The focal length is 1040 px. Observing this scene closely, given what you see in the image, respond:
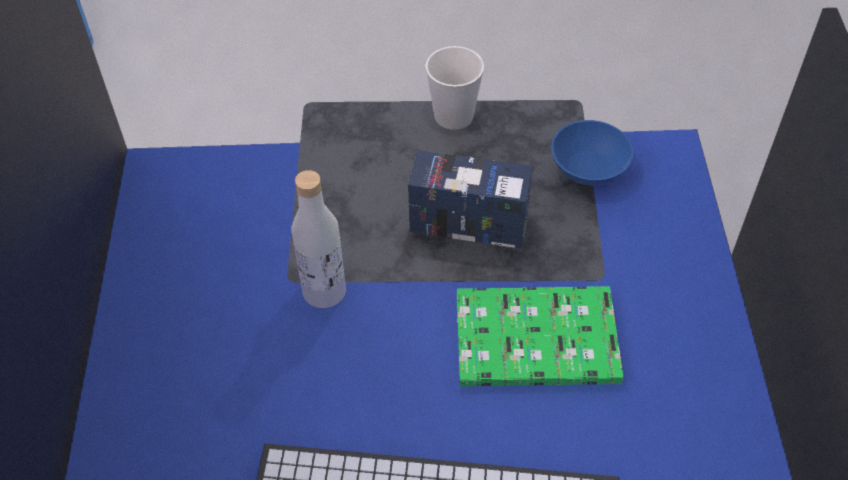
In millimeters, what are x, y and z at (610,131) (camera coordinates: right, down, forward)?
(281, -163, 1569)

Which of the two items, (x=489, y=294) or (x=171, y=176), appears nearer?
(x=489, y=294)

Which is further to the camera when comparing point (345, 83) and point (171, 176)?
point (345, 83)

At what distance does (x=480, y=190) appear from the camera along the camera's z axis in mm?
1407

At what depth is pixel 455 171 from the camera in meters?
1.428

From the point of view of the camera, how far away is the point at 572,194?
5.045 ft

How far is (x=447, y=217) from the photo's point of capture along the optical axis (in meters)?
1.454

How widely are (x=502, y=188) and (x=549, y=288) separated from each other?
150 mm

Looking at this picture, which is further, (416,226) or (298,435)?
(416,226)

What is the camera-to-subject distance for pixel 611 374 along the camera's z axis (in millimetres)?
1332

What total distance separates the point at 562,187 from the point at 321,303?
40.5cm

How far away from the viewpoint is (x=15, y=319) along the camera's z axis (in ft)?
3.740

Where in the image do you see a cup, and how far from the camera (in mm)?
(454, 98), 1555 mm

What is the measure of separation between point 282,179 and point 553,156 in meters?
0.405

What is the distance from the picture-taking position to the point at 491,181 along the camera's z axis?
1.416m

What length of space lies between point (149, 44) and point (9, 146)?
1686 millimetres

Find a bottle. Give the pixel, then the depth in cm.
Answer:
(317,245), 130.9 cm

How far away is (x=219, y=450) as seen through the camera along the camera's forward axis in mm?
1290

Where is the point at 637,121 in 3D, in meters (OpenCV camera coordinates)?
(0.525, -0.291, 2.560)
